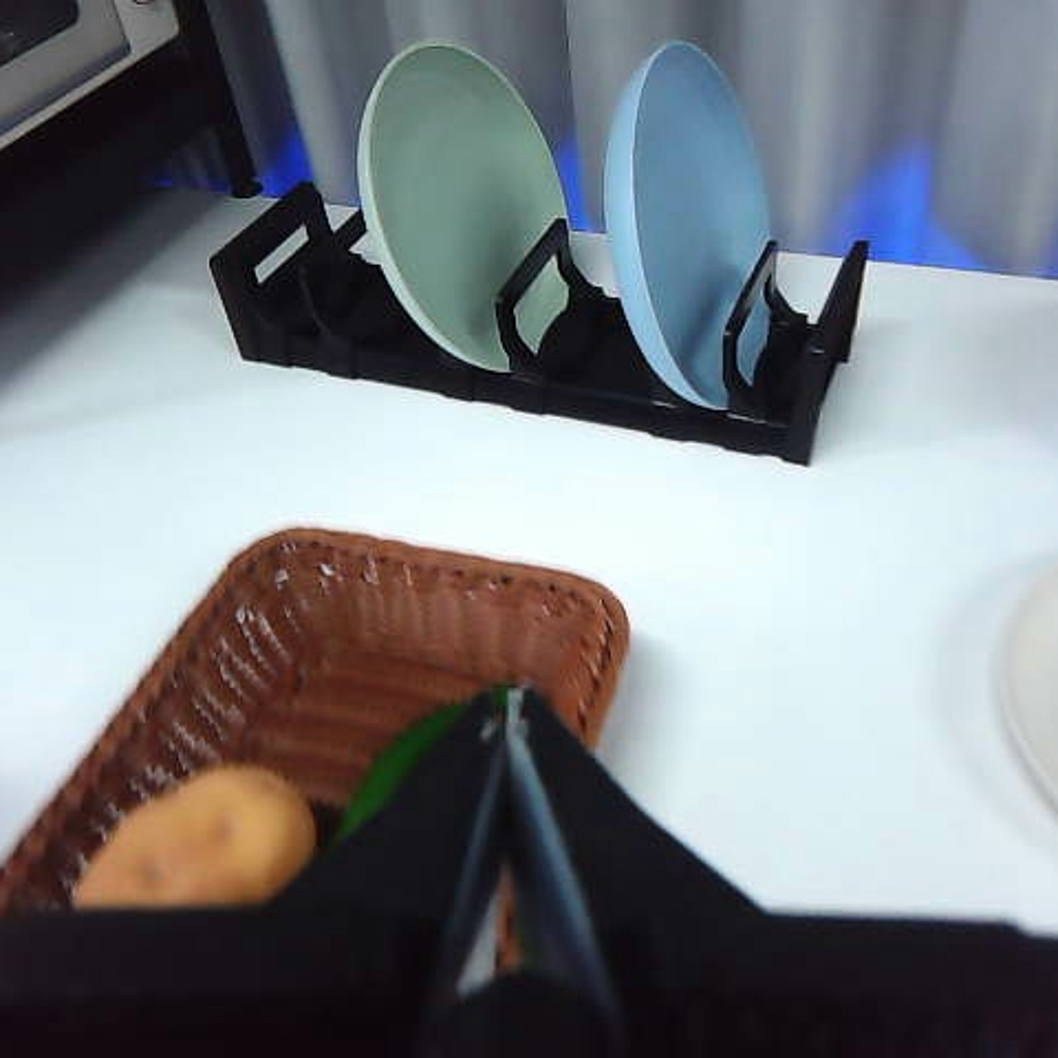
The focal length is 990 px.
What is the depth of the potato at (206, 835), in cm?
35.4
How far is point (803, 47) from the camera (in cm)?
65.2
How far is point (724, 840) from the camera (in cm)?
41.8
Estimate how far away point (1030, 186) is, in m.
0.661
